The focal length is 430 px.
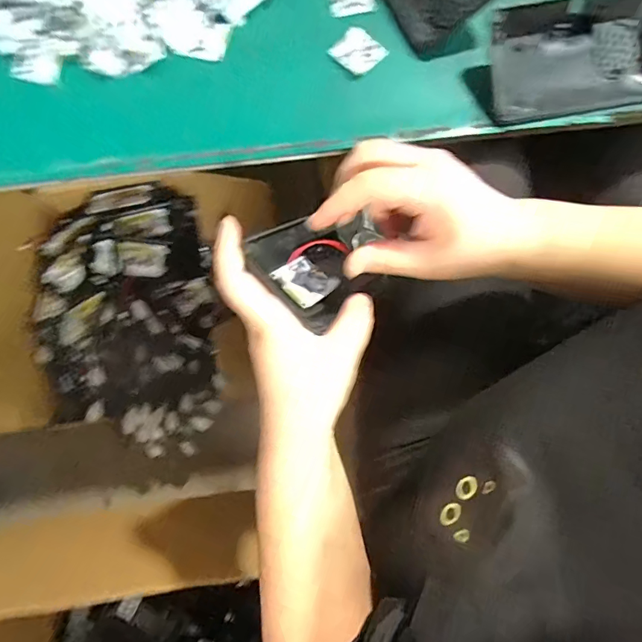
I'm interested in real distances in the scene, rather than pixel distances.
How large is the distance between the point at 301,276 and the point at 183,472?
0.893 metres

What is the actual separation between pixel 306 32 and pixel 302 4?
23 millimetres

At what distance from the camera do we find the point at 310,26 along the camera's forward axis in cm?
40.0

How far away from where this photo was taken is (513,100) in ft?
1.194

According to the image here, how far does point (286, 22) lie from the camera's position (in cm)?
40.0

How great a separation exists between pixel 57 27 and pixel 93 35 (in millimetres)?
35

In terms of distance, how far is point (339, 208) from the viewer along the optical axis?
262mm

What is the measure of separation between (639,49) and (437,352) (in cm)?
33.4

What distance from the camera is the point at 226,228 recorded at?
28.2cm

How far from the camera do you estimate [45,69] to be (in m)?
0.380

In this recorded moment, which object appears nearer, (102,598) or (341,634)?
(341,634)

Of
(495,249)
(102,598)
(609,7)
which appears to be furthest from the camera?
(102,598)

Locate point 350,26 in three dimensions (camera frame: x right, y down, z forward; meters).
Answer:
(0.027, -0.266, 0.391)

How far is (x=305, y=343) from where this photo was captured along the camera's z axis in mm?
270

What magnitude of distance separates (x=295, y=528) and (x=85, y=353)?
0.702 metres

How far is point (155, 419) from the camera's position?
0.790m

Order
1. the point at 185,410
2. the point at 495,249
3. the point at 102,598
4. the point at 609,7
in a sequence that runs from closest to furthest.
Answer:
the point at 495,249, the point at 609,7, the point at 102,598, the point at 185,410

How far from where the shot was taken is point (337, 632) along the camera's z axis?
0.897 feet

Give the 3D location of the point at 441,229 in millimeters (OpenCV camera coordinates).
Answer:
(73, -54, 254)

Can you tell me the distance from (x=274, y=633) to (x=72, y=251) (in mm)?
788

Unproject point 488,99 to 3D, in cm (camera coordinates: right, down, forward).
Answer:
(14.4, -19.0, 36.4)

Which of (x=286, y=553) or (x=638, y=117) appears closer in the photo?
(x=286, y=553)

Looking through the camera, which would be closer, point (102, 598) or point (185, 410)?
point (102, 598)
